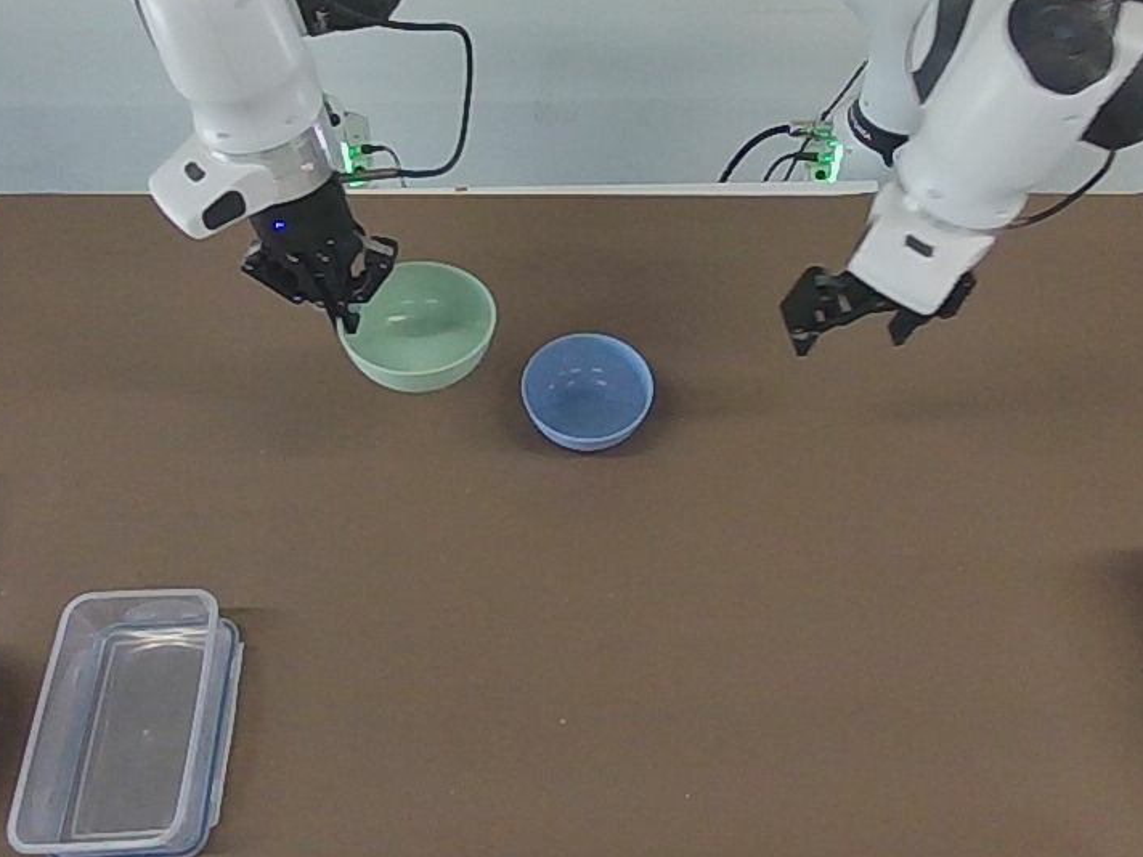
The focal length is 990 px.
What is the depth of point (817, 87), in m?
1.894
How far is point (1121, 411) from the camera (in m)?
1.072
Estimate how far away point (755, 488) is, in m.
1.008
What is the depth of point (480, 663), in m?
0.895
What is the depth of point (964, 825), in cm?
82.2
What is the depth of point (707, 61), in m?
1.842
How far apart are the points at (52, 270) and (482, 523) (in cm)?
62.1
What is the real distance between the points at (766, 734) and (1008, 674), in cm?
23.3
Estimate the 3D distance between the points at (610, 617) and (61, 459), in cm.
58.6
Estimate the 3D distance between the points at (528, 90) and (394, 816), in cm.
139.2
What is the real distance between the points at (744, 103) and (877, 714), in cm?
135.1
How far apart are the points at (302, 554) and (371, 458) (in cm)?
12.1
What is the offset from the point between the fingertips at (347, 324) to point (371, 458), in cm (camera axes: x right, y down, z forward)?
-1.2, 12.9, 14.8
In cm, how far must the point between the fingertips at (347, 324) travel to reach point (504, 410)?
23.6
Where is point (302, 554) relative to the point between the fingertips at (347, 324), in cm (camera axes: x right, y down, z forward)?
-6.4, 21.7, 8.4
